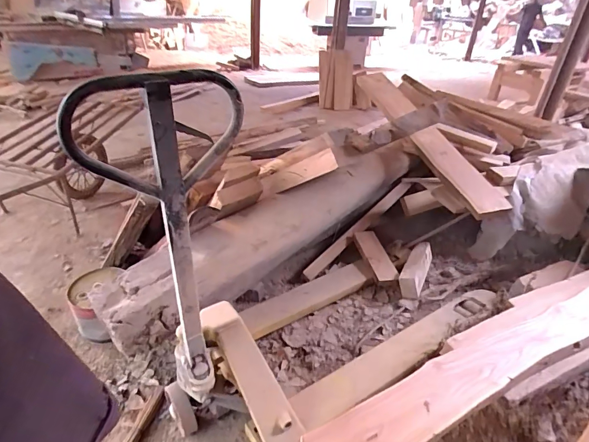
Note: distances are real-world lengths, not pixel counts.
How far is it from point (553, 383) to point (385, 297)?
883 millimetres

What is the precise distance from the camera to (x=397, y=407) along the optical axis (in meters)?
1.08

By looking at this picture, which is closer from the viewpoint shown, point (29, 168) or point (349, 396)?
point (349, 396)

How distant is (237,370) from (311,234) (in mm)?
803

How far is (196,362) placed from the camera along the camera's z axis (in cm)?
123.4

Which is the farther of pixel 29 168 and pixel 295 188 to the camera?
pixel 29 168

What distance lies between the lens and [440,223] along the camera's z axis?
2465 mm

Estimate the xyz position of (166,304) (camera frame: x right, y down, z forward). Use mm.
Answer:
(-469, 307, 1445)

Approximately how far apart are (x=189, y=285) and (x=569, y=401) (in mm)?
1335

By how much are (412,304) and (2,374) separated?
76.70 inches

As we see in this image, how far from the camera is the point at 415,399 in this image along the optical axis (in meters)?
1.10

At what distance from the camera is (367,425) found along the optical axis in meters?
1.02

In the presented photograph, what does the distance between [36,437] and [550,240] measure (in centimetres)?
253.9

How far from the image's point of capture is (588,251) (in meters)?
2.14

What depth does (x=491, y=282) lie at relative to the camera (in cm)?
214.5

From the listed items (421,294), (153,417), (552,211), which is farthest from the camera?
(552,211)

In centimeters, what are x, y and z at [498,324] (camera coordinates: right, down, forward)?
(70.1, 35.6, 135.1)

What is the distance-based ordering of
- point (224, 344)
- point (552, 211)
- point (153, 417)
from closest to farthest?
point (224, 344) → point (153, 417) → point (552, 211)

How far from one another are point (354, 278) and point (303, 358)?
0.58 metres

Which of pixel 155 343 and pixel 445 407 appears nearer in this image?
pixel 445 407

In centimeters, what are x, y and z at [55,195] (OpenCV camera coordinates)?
(-155.0, -16.6, 254.8)

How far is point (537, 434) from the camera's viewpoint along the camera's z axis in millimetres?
1333

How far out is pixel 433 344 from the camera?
5.345 ft
